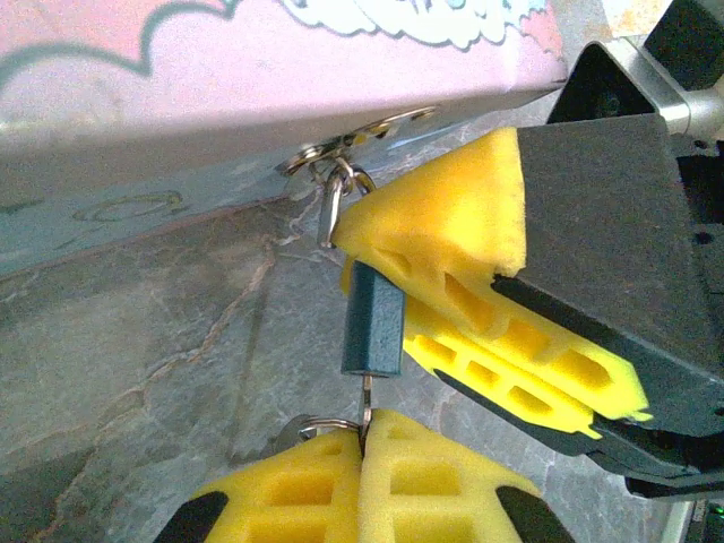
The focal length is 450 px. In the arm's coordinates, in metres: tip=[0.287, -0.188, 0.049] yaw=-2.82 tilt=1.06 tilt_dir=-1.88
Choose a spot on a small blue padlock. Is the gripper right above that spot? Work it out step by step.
Small blue padlock: pixel (373, 324)
Where the gripper would land: (261, 435)
Offset right in the image ≈ -0.009 m (measured parallel to the ground, though from here the point appears right of the landing spot)
Offset up in the image ≈ 0.020 m
Image right, in the arm's axes = (cos(yaw), sin(yaw)) = (cos(-2.82), sin(-2.82)) = (-0.949, -0.316)
Image up, in the arm's axes = (-sin(yaw), cos(yaw)) = (0.316, -0.949)
Move = offset right * image right + offset up * image up = -0.009 * (-0.949, -0.316) + 0.020 * (0.316, -0.949) = (0.015, -0.016) m
Target = tip + move = (0.287, -0.188) + (0.015, -0.016) = (0.302, -0.204) m
Length of the move = sqrt(0.015^2 + (-0.016)^2) = 0.022 m
Lined up (within 0.02 m)? 0.022 >= 0.02, so no
